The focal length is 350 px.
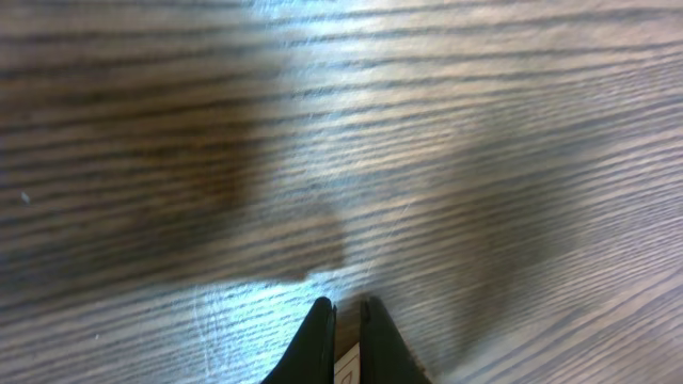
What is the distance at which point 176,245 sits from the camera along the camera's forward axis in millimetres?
90

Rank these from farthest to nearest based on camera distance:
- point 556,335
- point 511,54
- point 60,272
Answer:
point 556,335 → point 511,54 → point 60,272

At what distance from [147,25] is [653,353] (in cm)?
28.7

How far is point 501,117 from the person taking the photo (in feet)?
0.36

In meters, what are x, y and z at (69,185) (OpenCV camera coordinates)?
(-0.062, -0.002, 0.077)

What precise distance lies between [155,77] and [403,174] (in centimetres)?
6.9

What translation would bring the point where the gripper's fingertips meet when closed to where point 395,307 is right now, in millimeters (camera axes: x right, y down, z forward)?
(19, 7, 27)

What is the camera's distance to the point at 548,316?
0.15m

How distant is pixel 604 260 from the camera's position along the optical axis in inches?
6.05

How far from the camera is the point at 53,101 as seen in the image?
71 mm

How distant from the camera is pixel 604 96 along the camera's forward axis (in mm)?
121

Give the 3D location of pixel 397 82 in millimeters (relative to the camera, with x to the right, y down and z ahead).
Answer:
(15, -30, 94)

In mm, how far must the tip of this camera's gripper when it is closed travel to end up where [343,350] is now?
33

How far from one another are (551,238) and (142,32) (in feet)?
0.49

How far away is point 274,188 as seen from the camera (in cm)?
9.3

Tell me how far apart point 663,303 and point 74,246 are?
0.26 meters

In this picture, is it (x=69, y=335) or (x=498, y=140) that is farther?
(x=498, y=140)

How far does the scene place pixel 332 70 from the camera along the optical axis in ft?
0.29

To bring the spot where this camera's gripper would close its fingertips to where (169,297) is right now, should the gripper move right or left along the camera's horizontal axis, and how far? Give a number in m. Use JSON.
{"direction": "left", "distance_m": 0.046}

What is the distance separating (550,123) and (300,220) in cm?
9.0

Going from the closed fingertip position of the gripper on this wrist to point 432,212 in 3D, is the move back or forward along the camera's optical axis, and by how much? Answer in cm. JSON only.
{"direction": "forward", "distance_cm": 1.8}

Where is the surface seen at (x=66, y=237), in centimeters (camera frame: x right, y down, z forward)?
(-6.5, 1.0, 8.1)

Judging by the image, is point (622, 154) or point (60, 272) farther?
point (622, 154)

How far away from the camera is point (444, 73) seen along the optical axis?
98 millimetres

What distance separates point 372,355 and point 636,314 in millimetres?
190

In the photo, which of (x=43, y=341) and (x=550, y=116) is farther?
(x=550, y=116)

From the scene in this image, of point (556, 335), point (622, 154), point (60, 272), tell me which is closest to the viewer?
point (60, 272)
